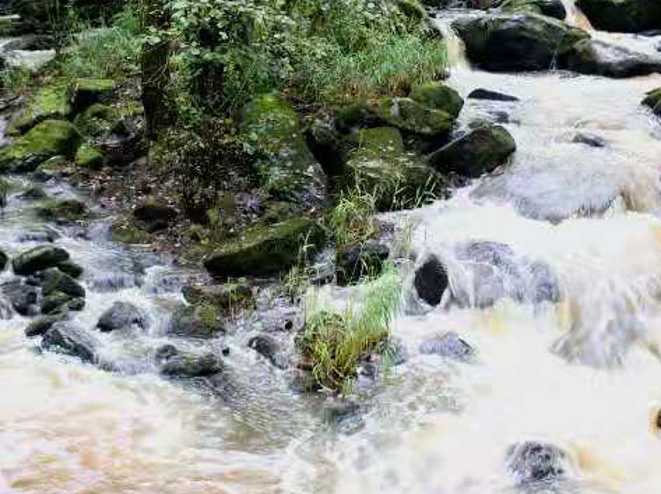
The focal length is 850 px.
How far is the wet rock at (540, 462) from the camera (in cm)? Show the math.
Edge pixels: (507, 459), (566, 459)
Physical size ≈ 38.9 cm
Size in the image = 566 − 507 = 59 px
Depth = focal length × physical size / size in the image = 850 × 38.9 / 59 = 560.4 cm
